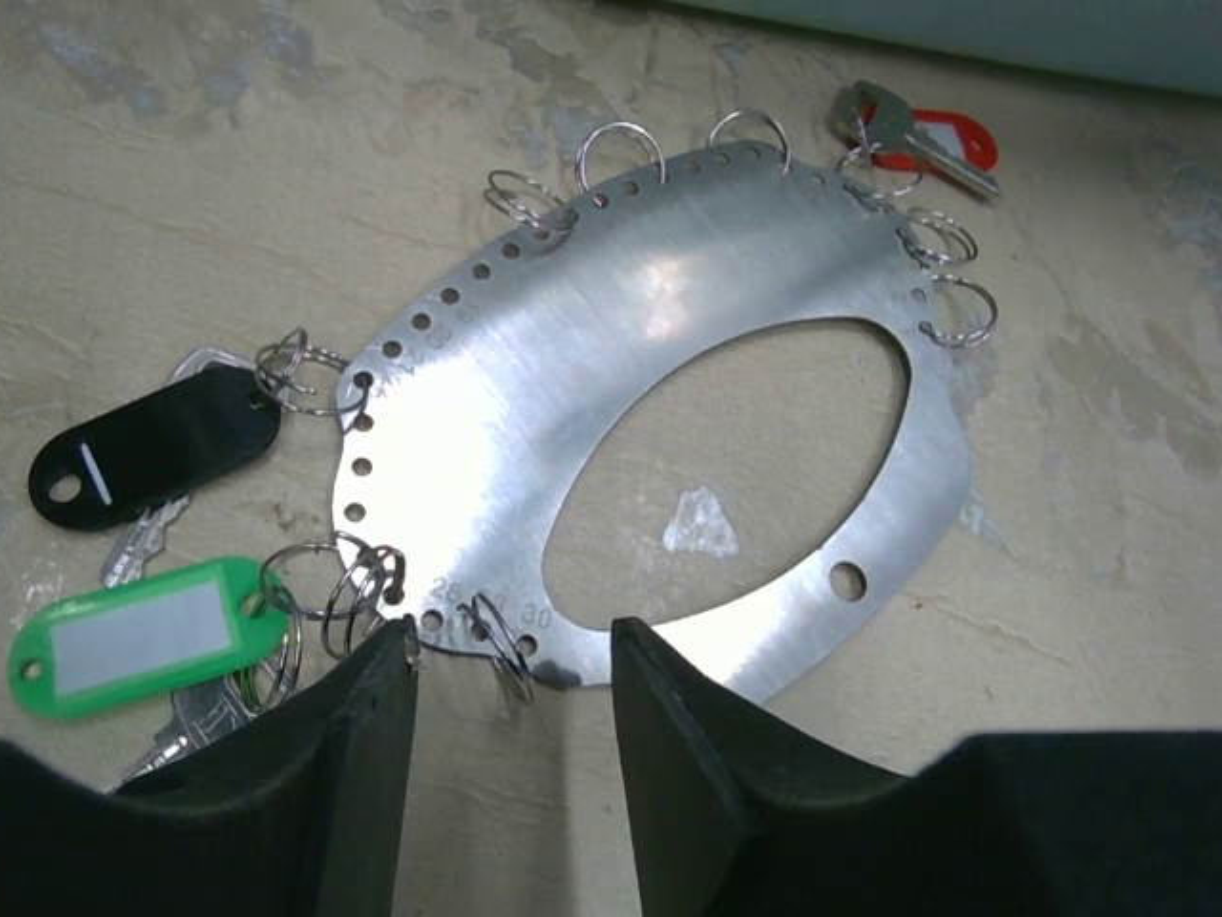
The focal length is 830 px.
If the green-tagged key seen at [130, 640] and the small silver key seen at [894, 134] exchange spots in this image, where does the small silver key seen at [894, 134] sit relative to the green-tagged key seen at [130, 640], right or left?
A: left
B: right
A
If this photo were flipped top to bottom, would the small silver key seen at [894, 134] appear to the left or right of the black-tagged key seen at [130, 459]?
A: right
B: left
A
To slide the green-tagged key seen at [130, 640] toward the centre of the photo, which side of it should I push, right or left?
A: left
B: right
A
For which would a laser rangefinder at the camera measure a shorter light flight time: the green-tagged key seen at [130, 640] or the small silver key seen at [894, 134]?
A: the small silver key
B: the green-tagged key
B
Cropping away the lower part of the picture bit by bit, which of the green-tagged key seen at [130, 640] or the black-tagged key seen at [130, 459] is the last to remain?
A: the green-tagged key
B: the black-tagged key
B
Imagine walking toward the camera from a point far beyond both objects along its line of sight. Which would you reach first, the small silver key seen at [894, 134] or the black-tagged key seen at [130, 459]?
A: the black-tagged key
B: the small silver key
B
